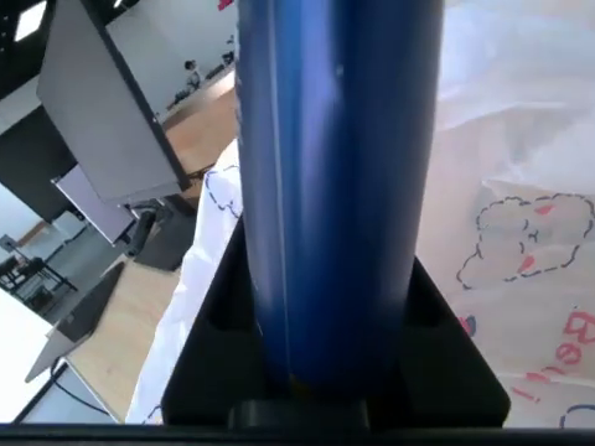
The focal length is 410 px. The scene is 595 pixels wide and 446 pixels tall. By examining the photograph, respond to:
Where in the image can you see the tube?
[335, 174]

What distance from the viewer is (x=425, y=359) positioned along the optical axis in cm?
7.3

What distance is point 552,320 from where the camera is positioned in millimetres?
218

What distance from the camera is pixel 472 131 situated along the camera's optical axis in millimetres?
245

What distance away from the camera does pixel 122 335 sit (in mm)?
571

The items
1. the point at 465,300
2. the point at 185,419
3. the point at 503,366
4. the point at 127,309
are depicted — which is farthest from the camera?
the point at 127,309

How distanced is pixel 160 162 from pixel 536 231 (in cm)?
41.6

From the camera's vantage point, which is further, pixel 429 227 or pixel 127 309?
pixel 127 309

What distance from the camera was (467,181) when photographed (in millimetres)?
275

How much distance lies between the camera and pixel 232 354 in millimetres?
72

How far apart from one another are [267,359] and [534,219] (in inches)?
9.60

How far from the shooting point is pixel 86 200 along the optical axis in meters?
1.145

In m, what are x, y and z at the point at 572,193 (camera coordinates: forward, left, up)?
(0.246, -0.163, 0.017)

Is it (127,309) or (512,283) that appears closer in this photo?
(512,283)

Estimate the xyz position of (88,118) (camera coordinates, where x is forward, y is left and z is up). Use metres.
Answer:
(0.626, 0.330, 0.166)

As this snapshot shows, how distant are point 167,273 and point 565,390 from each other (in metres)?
0.547

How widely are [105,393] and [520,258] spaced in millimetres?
468

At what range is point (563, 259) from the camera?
0.763ft
